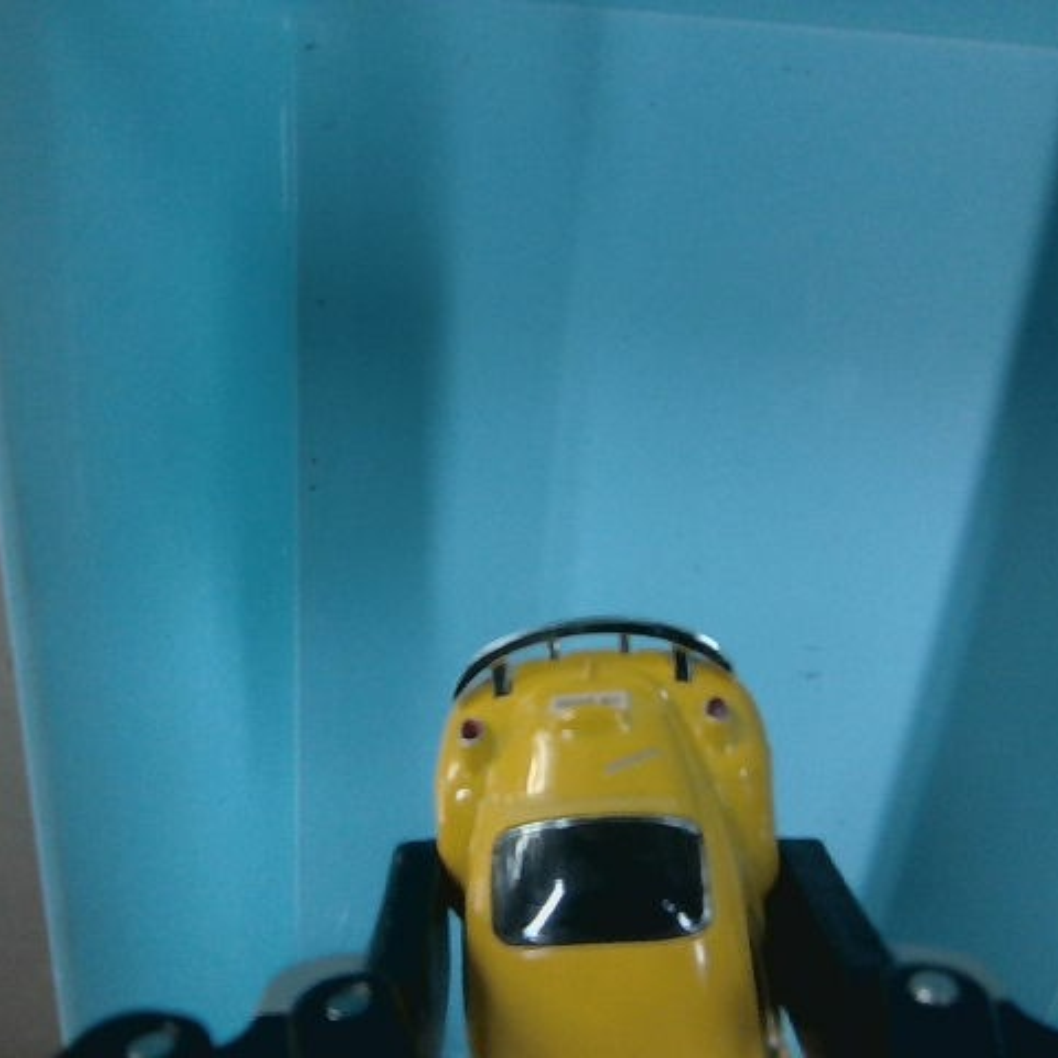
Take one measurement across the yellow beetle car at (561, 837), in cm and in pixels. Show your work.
Physical size ≈ 4.6 cm
Edges: (437, 837), (774, 837)
Size in pixels = 774 − 437 = 337 px
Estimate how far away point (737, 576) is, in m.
0.248
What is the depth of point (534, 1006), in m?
0.120
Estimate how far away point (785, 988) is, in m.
0.144
